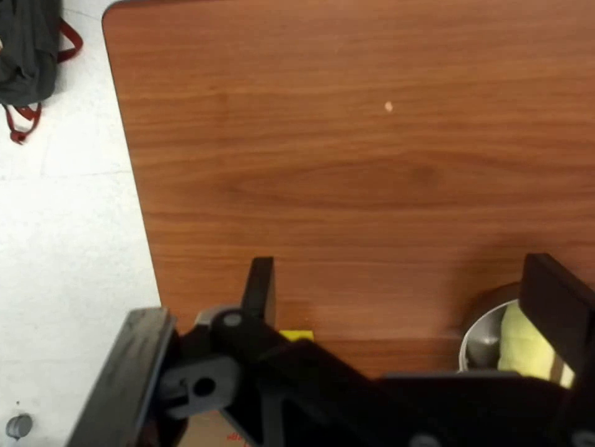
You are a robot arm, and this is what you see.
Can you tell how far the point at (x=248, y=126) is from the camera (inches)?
12.9 inches
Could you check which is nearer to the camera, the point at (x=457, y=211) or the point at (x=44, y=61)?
The point at (x=457, y=211)
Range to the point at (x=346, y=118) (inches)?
12.3 inches
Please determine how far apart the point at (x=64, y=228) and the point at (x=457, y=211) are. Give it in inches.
46.6 inches
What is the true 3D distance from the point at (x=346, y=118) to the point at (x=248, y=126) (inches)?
2.8 inches
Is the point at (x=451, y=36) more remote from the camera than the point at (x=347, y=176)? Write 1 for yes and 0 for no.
0
